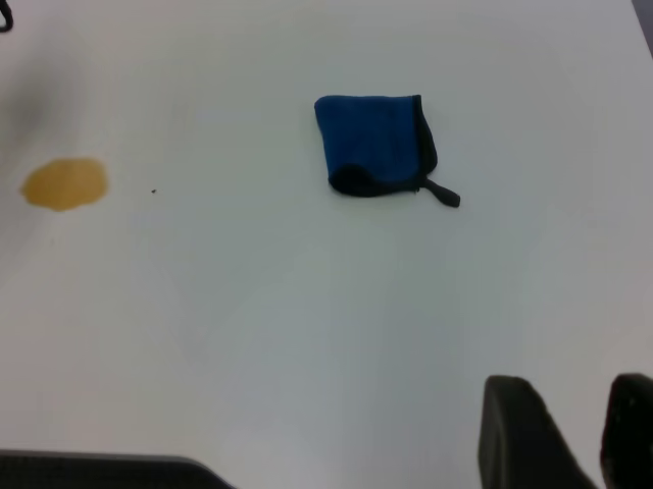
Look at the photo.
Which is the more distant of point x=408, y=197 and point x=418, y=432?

point x=408, y=197

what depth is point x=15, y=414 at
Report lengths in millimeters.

482 millimeters

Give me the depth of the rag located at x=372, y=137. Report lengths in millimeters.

609 millimeters

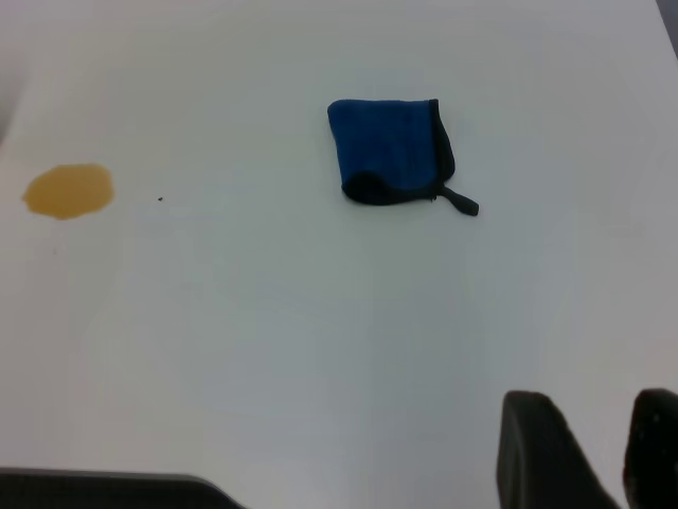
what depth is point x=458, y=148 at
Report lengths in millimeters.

627 millimeters

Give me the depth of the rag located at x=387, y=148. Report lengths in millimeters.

605 millimeters

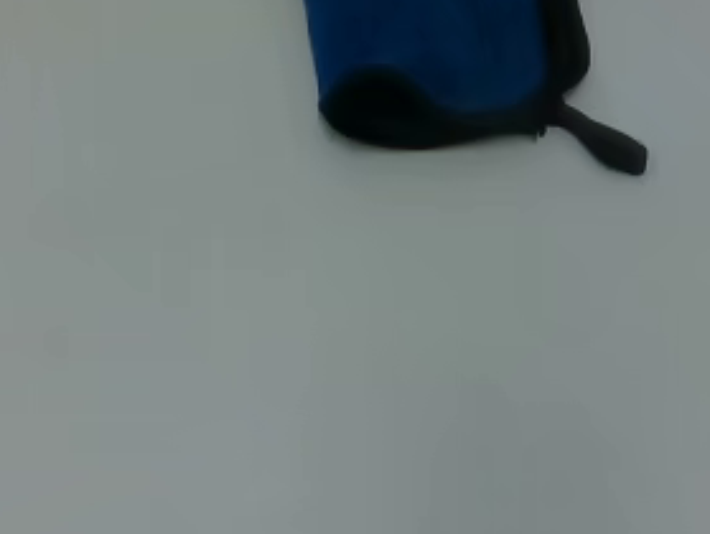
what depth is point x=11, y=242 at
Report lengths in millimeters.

564 millimeters

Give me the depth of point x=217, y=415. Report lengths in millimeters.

529 millimeters

